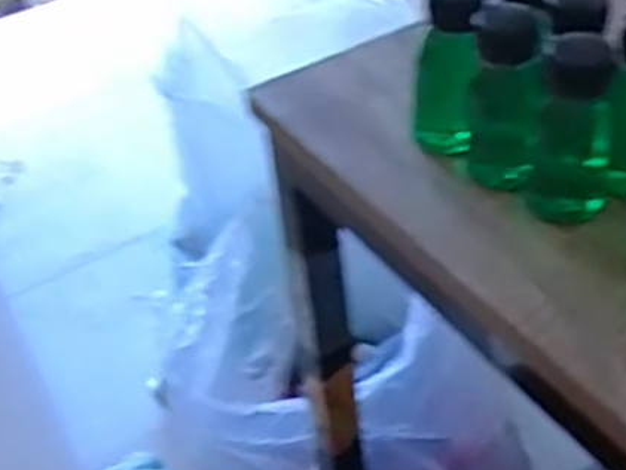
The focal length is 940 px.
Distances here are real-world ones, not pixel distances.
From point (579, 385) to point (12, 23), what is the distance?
7.037 feet

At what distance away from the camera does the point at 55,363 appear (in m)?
1.617

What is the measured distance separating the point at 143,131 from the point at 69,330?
0.358 m

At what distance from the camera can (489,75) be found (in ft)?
1.548

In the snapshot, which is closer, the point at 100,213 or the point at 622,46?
the point at 622,46

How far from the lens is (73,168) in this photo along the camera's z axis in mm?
1731

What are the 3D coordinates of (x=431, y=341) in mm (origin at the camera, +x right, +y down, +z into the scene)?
(115, 103, 907)

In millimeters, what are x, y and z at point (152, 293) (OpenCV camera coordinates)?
(-249, 92, 1491)

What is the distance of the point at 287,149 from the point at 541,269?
192 millimetres

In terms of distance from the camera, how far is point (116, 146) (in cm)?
168.9

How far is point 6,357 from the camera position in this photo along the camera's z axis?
1.632 meters

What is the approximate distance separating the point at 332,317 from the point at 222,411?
7.60 inches

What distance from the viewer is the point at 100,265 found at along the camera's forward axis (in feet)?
5.319

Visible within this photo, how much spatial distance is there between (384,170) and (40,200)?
1.291 metres

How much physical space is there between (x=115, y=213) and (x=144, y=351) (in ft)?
0.814

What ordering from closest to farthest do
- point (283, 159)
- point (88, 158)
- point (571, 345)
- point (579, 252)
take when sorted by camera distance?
point (571, 345) < point (579, 252) < point (283, 159) < point (88, 158)

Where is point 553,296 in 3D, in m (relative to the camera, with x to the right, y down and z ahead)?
(0.112, 0.029, 0.432)

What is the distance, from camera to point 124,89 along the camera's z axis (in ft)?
5.320

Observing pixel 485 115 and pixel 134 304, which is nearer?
pixel 485 115

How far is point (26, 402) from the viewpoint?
1639mm

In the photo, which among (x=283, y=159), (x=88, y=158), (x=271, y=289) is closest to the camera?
(x=283, y=159)

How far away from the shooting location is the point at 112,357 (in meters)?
1.591

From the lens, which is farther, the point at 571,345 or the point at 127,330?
the point at 127,330
